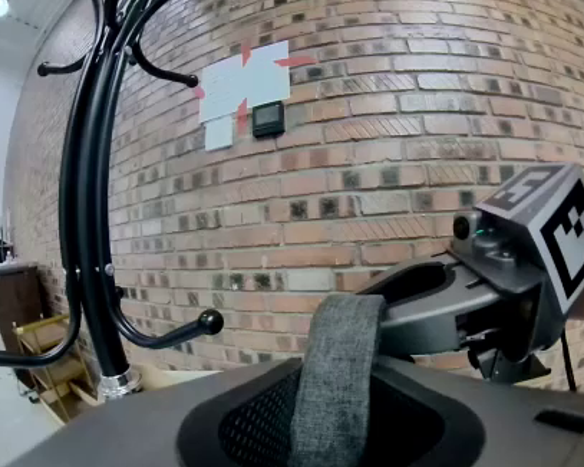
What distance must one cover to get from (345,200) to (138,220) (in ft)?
2.29

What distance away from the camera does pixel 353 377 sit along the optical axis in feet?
0.27

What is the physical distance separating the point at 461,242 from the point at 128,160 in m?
0.98

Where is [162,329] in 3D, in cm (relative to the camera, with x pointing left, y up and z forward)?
(46.9, -33.1, 68.5)

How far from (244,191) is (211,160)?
146 millimetres

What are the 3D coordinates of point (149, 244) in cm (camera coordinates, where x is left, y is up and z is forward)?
(48.4, -3.2, 68.5)

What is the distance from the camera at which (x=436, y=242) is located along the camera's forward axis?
0.42m

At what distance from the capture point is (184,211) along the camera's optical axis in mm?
630

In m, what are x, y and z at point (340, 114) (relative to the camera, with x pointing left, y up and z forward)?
(-0.110, 0.288, 0.479)

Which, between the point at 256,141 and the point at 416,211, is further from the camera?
the point at 256,141

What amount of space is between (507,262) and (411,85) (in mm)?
537

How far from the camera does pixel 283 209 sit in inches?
20.81

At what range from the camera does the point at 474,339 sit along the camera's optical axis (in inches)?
3.51

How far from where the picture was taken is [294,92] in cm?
51.2

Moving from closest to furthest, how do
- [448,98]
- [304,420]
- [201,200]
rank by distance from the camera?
[304,420]
[448,98]
[201,200]

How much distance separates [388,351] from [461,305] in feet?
0.16

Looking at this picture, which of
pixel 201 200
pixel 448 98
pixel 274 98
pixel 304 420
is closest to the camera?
pixel 304 420

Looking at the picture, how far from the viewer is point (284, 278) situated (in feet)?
1.75

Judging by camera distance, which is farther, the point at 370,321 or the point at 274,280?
the point at 274,280

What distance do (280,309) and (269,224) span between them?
8.62 inches

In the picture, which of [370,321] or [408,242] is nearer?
[370,321]

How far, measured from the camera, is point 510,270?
0.08 meters

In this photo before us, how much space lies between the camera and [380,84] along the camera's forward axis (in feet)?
1.47
